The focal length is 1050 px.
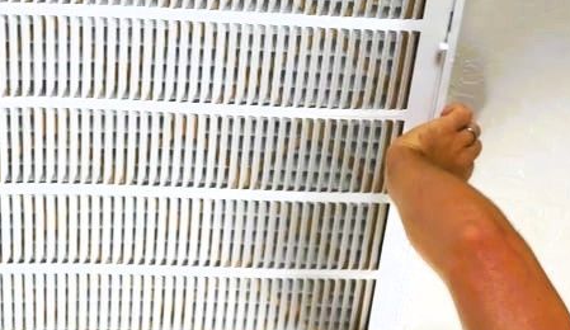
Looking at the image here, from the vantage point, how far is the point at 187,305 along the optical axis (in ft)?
4.85

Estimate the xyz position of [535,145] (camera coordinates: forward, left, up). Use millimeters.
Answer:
(1444, -341, 27)

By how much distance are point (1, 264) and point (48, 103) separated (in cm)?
25

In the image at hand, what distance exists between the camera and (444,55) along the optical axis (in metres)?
1.33

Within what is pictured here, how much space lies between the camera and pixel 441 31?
1320 millimetres

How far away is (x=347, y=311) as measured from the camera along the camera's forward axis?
4.95 ft

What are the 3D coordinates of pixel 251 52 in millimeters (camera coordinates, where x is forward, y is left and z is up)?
(1313, 41, 140)

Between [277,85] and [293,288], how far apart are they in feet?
1.03

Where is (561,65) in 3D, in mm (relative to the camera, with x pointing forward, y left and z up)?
(1391, -363, 131)

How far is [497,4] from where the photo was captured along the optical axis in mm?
1339

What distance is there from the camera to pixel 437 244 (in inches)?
44.4

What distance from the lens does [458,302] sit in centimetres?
108

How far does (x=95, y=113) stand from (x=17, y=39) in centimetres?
13

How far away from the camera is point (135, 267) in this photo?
4.72 feet

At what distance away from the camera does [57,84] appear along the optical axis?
1306 mm

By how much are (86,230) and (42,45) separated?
268 mm

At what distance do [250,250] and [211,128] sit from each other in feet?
0.64

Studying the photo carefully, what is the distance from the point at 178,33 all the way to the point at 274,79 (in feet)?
0.44
